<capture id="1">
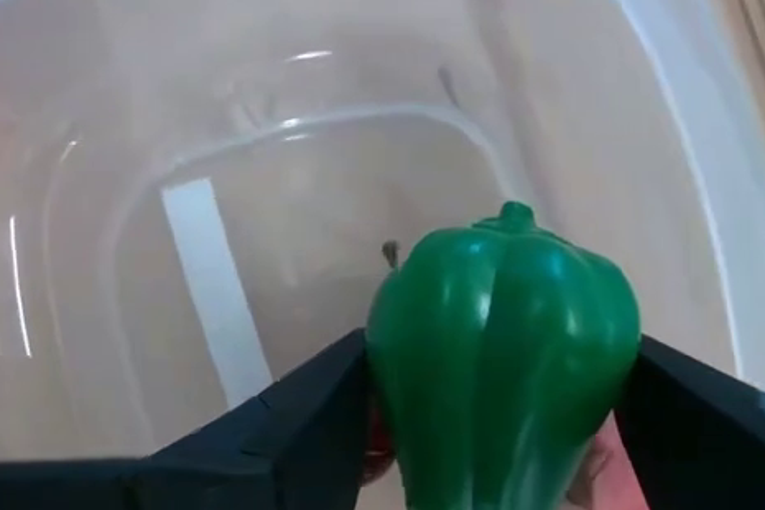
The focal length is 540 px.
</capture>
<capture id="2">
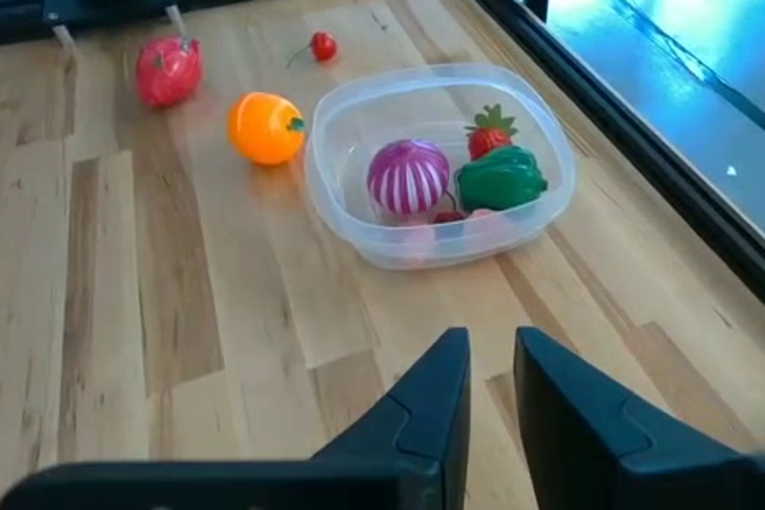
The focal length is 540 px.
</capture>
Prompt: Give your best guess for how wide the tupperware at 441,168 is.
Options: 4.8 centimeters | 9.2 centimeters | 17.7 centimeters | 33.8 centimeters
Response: 17.7 centimeters

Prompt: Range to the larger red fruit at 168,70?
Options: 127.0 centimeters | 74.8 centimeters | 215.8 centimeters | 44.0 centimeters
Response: 44.0 centimeters

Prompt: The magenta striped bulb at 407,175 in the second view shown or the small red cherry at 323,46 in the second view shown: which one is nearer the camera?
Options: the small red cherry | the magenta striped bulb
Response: the magenta striped bulb

